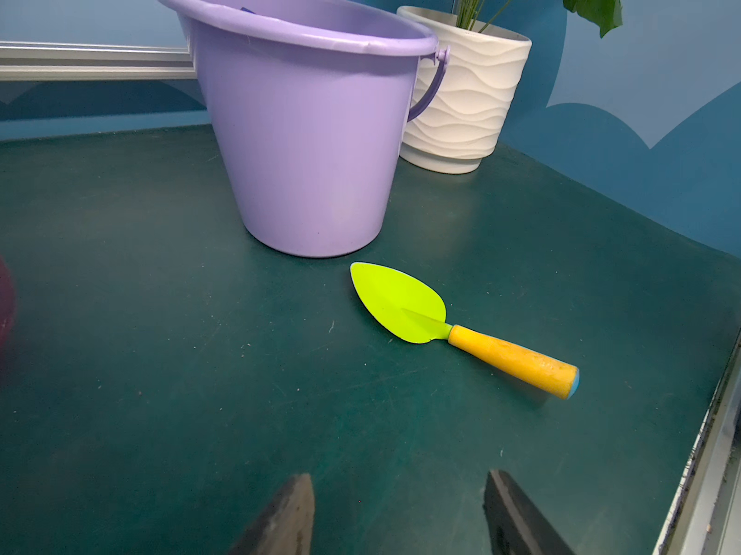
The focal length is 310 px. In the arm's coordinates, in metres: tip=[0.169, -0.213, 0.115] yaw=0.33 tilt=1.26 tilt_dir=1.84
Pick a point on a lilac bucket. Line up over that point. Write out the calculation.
Lilac bucket: pixel (308, 68)
Going straight down, the gripper lands at: (367, 538)
Error right in the picture ≈ -0.065 m
Error up in the picture ≈ 0.201 m
Picture right, in the arm's axes = (cos(yaw), sin(yaw)) = (cos(0.33), sin(0.33)) = (0.946, 0.324)
Picture up, in the arm's axes = (-sin(yaw), cos(yaw)) = (-0.324, 0.946)
Move = error right · picture right + error up · picture up = -0.065 · (0.946, 0.324) + 0.201 · (-0.324, 0.946) = (-0.127, 0.169) m
Goal = tip + move = (0.169, -0.213) + (-0.127, 0.169) = (0.042, -0.044) m
Distance to move = √((-0.127)² + 0.169²) = 0.211 m
Lined up before moving (within 0.02 m)? 0.211 ≥ 0.02, so no
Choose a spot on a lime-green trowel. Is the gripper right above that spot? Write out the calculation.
Lime-green trowel: pixel (401, 301)
Going straight down, the gripper lands at: (367, 538)
Error right in the picture ≈ 0.019 m
Error up in the picture ≈ 0.160 m
Picture right, in the arm's axes = (cos(yaw), sin(yaw)) = (cos(0.33), sin(0.33)) = (0.946, 0.324)
Picture up, in the arm's axes = (-sin(yaw), cos(yaw)) = (-0.324, 0.946)
Move = error right · picture right + error up · picture up = 0.019 · (0.946, 0.324) + 0.160 · (-0.324, 0.946) = (-0.034, 0.158) m
Goal = tip + move = (0.169, -0.213) + (-0.034, 0.158) = (0.135, -0.055) m
Distance to move = √((-0.034)² + 0.158²) = 0.162 m
Lined up (within 0.02 m)? 0.162 ≥ 0.02, so no
